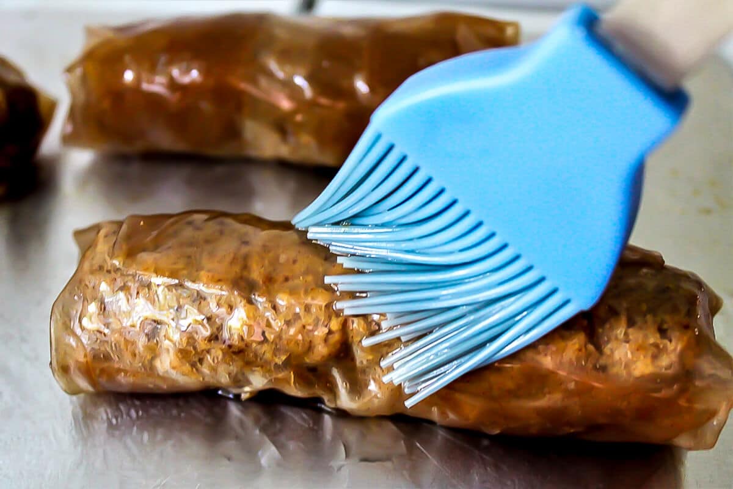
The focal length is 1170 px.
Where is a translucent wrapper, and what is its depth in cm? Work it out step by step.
Position in the image: (253, 83)
Edges: (70, 109), (517, 39)
Apparent size = sqrt((517 - 70)^2 + (109 - 39)^2) = 452 px
Actual size ≈ 11.9 cm
Depth = focal length * actual size / apparent size = 1170 * 11.9 / 452 = 30.8 cm
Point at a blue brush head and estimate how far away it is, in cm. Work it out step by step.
Position in the image: (492, 199)
Edges: (366, 343), (622, 62)
Apparent size = sqrt((622 - 366)^2 + (343 - 62)^2) = 380 px
Actual size ≈ 7.0 cm
Depth = focal length * actual size / apparent size = 1170 * 7.0 / 380 = 21.6 cm
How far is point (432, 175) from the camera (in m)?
0.22
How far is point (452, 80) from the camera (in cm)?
21.3
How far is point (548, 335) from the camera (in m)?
0.23
